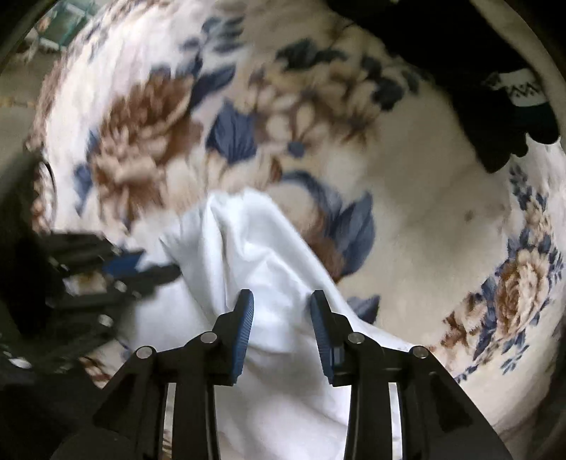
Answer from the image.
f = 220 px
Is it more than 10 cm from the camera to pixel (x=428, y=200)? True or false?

True

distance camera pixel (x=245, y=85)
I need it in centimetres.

Looks like 14.6 cm.

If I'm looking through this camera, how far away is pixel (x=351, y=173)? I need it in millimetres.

The camera is 143 mm from pixel (x=351, y=173).

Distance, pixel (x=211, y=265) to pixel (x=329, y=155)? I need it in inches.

Around 4.2 in.

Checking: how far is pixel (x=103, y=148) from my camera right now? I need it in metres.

Close to 0.169 m.

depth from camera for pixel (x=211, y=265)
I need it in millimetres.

The depth is 120 mm.

